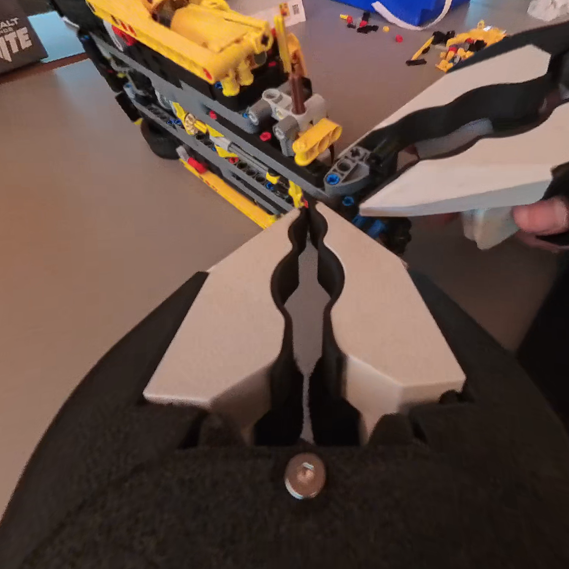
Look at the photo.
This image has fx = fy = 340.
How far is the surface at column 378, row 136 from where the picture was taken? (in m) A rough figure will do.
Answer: Around 0.13 metres
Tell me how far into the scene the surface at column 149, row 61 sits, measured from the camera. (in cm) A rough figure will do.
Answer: Around 16 centimetres
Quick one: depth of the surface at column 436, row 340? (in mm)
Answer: Around 75 millimetres
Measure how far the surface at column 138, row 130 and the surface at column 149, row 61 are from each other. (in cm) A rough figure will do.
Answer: Around 16 centimetres
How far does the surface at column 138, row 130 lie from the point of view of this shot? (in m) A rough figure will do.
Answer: Around 0.30 metres
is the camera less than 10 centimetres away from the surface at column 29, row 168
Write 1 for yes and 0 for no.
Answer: 0
